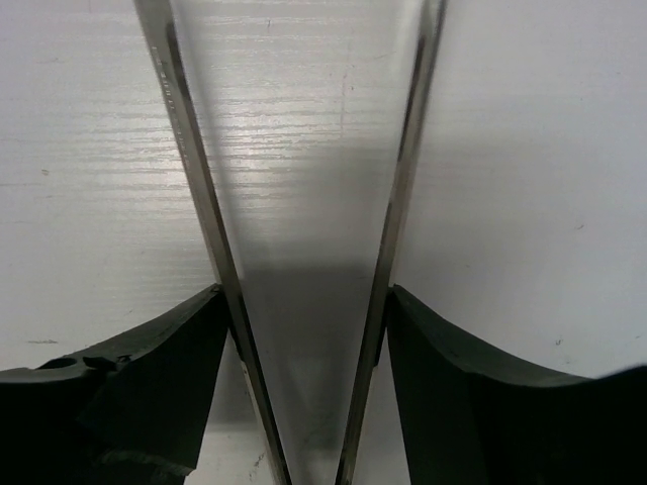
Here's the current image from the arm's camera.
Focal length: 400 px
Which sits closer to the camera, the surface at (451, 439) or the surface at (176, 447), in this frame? surface at (451, 439)
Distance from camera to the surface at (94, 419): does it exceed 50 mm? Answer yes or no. Yes.
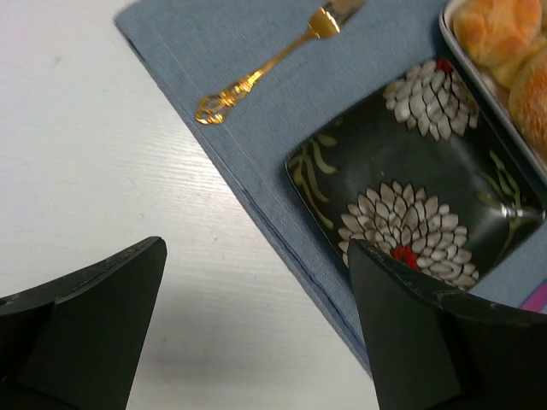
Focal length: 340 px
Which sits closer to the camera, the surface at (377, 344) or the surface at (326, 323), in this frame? surface at (377, 344)
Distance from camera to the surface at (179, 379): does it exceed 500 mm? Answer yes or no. No.
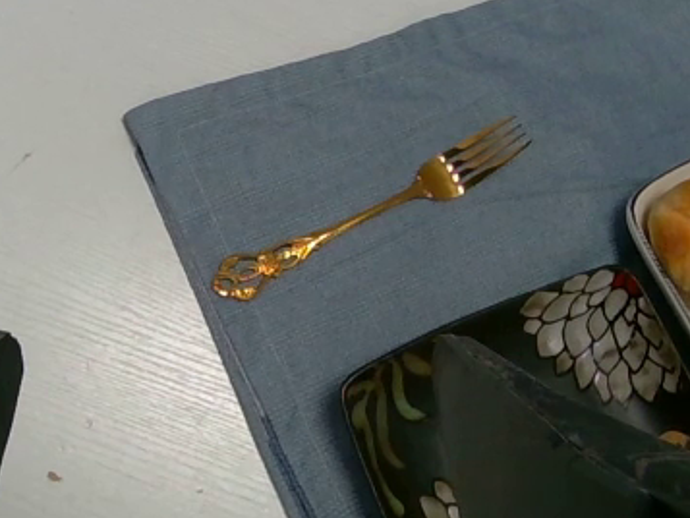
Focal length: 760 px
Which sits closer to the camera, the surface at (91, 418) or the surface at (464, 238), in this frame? surface at (91, 418)
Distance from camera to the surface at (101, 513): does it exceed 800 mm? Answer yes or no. No.
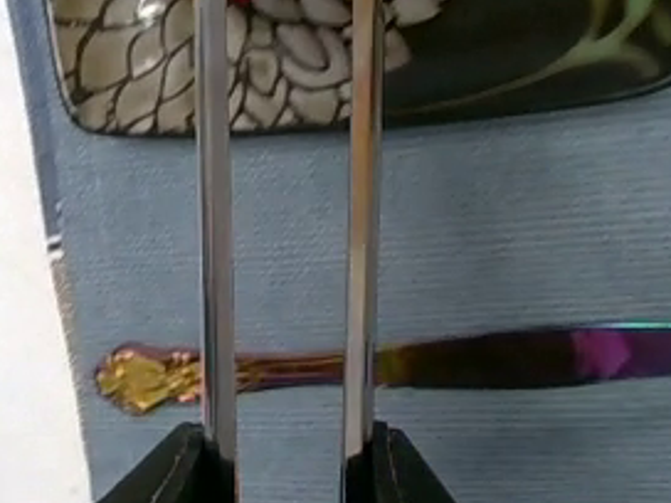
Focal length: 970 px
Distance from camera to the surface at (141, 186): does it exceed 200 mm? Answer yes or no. Yes.
